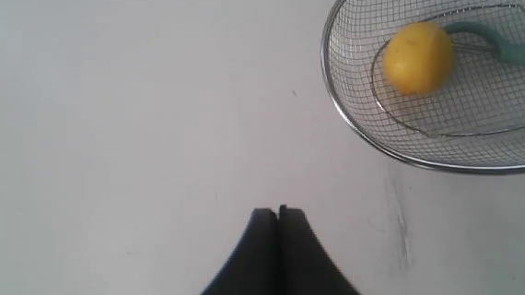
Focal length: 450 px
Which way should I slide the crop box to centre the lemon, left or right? right
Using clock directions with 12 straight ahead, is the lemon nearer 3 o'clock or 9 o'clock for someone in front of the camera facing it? 9 o'clock
